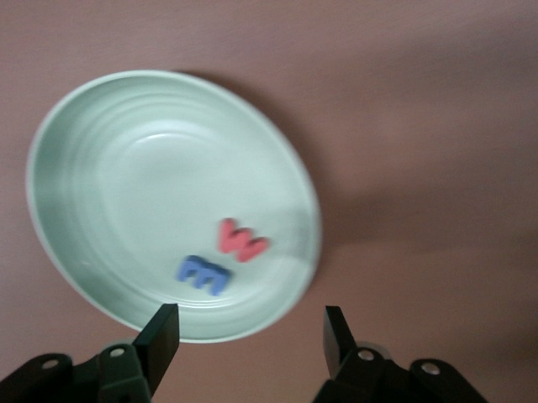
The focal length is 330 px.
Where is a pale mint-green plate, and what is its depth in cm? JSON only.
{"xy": [146, 157], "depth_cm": 22.5}
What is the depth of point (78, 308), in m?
0.30
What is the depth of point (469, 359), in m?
0.27
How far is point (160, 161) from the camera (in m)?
0.23
